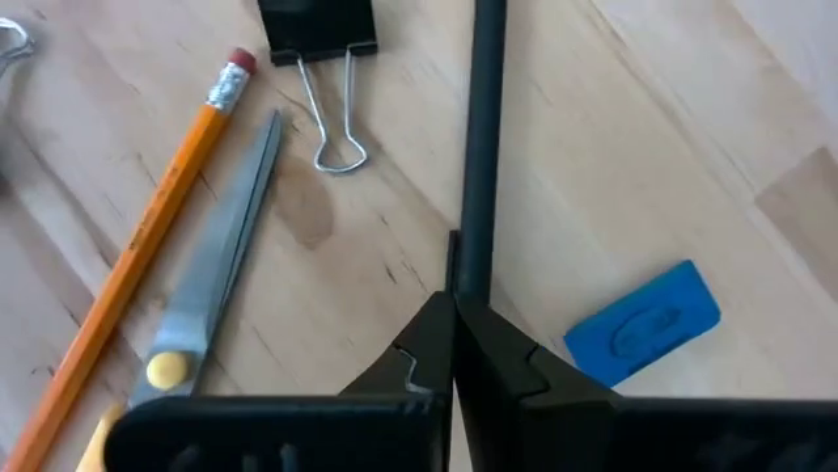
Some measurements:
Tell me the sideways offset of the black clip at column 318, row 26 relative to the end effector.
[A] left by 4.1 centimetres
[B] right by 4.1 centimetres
[A]

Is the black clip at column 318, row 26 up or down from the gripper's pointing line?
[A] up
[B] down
[A]

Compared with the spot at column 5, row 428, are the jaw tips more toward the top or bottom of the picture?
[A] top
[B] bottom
[A]

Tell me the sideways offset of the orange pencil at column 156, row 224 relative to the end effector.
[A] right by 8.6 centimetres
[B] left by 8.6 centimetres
[B]

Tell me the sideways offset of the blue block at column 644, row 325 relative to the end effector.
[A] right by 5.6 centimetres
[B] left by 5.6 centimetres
[A]

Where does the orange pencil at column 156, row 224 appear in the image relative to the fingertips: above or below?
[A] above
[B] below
[A]

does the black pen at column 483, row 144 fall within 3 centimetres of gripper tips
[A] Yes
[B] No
[B]

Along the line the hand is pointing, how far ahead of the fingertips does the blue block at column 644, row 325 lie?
1.3 centimetres

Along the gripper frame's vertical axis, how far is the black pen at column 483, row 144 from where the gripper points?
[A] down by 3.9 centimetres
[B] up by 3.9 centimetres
[B]

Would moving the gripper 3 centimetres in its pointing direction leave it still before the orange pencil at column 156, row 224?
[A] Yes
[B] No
[B]

